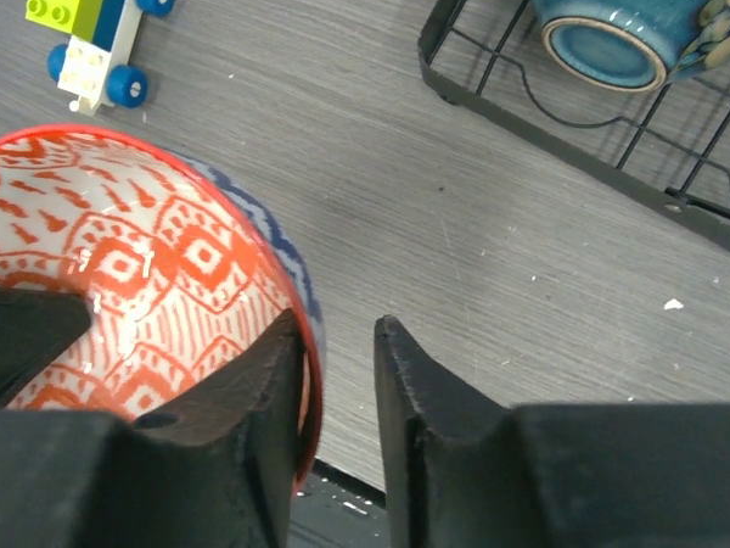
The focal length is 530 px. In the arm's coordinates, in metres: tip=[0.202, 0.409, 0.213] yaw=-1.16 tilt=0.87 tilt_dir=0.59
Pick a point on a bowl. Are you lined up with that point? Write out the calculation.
Bowl: pixel (77, 212)
Spot straight below the gripper: (403, 282)
Offset right in the picture ~ -0.076 m
Offset up in the picture ~ 0.032 m
Picture right, in the arm's axes = (cos(yaw), sin(yaw)) = (cos(-1.16), sin(-1.16)) = (0.399, -0.917)
Picture up, in the arm's axes = (-sin(yaw), cos(yaw)) = (0.917, 0.399)
Move = offset right * picture right + offset up * picture up = -0.076 * (0.399, -0.917) + 0.032 * (0.917, 0.399) = (-0.001, 0.082) m
Goal = tip + move = (0.202, 0.409) + (-0.001, 0.082) = (0.201, 0.491) m
Length of the move = sqrt((-0.001)**2 + 0.082**2) = 0.082 m
Lined up (within 0.02 m)? 0.082 >= 0.02, so no
